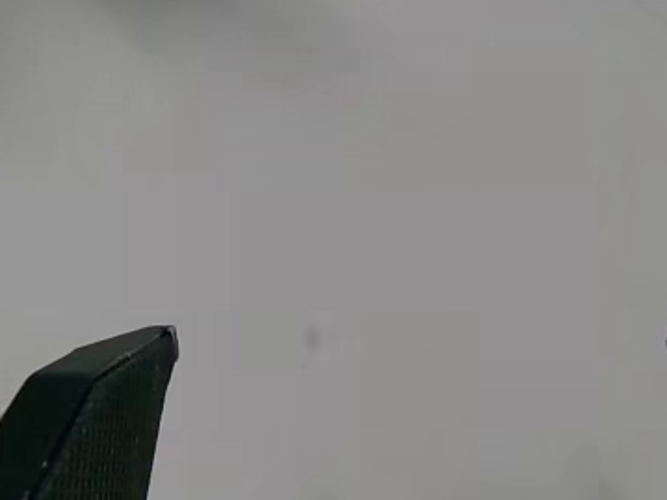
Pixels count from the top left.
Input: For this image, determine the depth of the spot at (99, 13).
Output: 34.0 cm
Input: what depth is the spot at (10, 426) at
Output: 6.9 cm
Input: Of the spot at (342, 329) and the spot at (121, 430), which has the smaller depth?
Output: the spot at (121, 430)
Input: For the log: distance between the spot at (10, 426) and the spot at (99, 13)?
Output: 30.7 cm
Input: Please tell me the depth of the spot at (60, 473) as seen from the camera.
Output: 6.5 cm
